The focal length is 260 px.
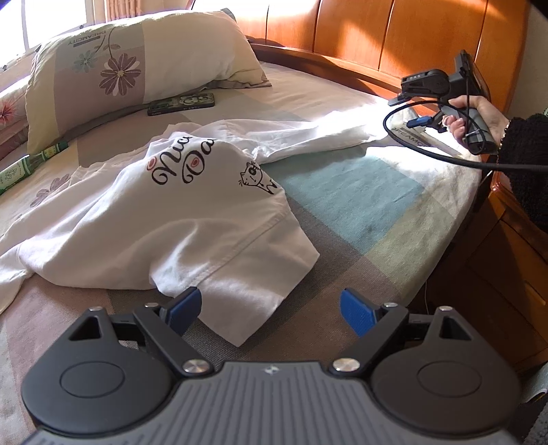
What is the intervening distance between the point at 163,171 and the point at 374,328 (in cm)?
20.0

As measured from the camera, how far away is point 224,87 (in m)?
0.594

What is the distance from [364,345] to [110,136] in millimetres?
574

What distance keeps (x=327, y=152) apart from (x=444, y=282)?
1.588ft

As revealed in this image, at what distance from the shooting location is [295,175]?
0.337 m

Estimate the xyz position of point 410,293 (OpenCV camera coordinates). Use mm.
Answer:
(149, 67, 239)

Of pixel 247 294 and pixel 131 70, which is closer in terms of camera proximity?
pixel 247 294

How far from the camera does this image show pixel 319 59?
0.682 metres

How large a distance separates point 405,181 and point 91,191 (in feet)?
1.545

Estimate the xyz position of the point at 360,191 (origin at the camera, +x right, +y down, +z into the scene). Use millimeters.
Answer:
(117, -52, 319)

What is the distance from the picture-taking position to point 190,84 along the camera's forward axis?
0.541 meters

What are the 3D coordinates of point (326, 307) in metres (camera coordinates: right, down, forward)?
(0.050, 0.069, 0.219)

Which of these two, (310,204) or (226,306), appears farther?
(310,204)

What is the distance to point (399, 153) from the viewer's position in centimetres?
38.5

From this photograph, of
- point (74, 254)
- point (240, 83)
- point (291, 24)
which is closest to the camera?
point (74, 254)

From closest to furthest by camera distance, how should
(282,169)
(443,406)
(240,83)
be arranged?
(443,406) < (282,169) < (240,83)

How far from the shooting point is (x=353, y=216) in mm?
291

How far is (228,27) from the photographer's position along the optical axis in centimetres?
54.0

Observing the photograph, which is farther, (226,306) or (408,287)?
(408,287)

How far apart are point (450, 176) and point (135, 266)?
473 mm

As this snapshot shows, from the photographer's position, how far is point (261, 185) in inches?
9.72

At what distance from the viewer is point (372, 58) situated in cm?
56.4

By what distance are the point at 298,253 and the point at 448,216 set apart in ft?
0.790
